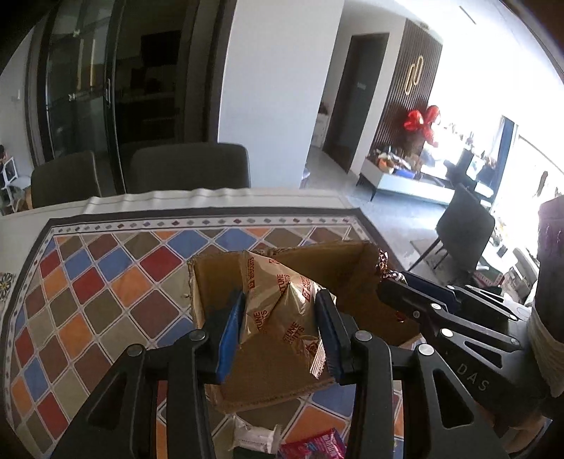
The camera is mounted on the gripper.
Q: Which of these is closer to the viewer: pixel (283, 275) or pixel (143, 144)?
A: Comparing pixel (283, 275) with pixel (143, 144), the nearer to the camera is pixel (283, 275).
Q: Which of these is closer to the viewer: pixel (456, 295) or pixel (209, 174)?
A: Comparing pixel (456, 295) with pixel (209, 174), the nearer to the camera is pixel (456, 295).
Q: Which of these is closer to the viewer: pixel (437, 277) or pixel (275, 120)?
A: Comparing pixel (437, 277) with pixel (275, 120), the nearer to the camera is pixel (275, 120).
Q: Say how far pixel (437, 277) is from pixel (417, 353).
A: Measured point to point, pixel (437, 277) and pixel (417, 353) are 79.0 inches apart.
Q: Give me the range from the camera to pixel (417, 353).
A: The distance between the camera and pixel (417, 353) comes out to 2.4 inches.
